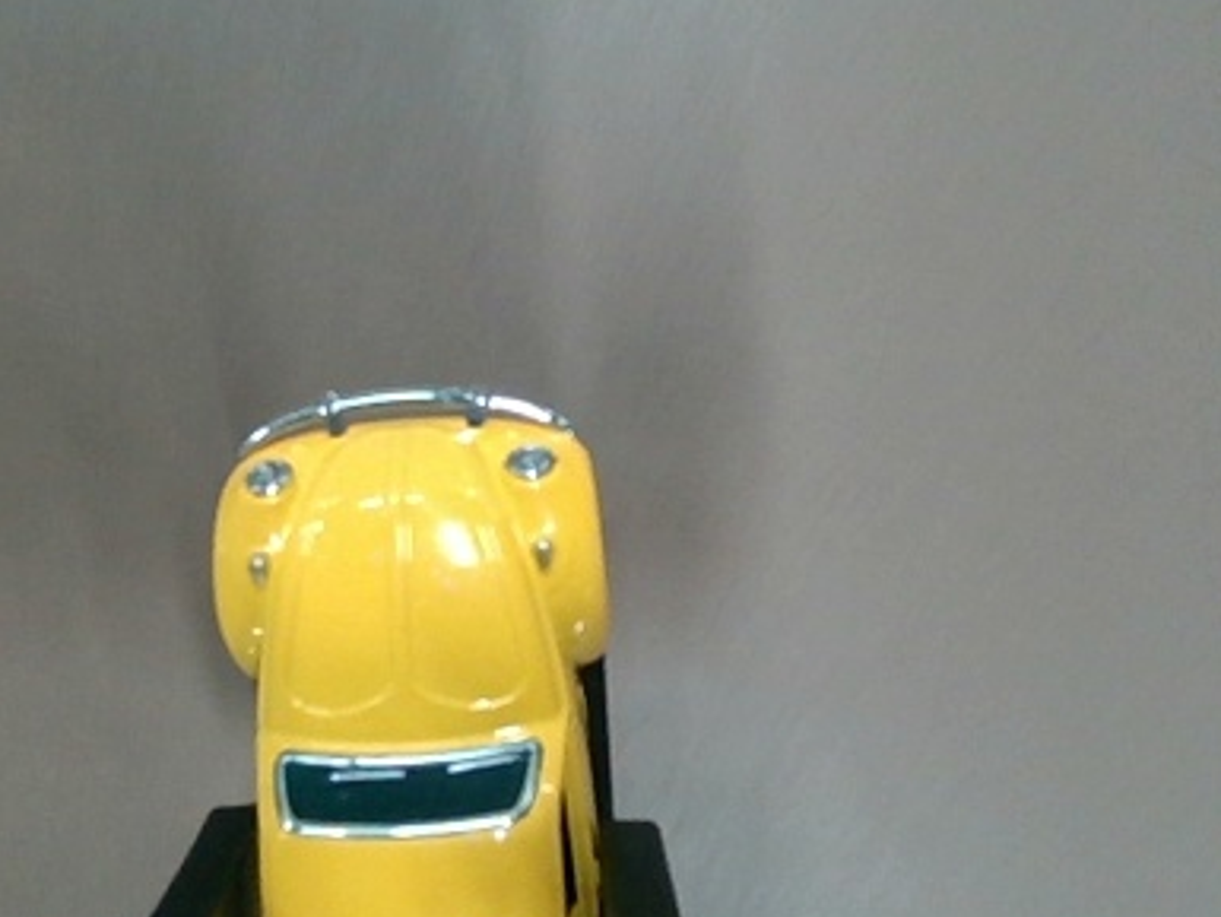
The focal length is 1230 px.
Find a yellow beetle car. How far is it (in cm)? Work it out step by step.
Pixel: (407, 544)
Endpoints: (259, 813), (595, 788)
Span in the image = √((595 − 259)² + (813 − 788)²) = 337 px
Physical span ≈ 3.9 cm
Distance from the camera = focal length × physical span ÷ span in the image = 1230 × 3.9 ÷ 337 = 14.2 cm
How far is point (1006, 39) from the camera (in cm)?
17.8
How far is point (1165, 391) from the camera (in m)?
0.18
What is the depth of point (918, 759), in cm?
19.3
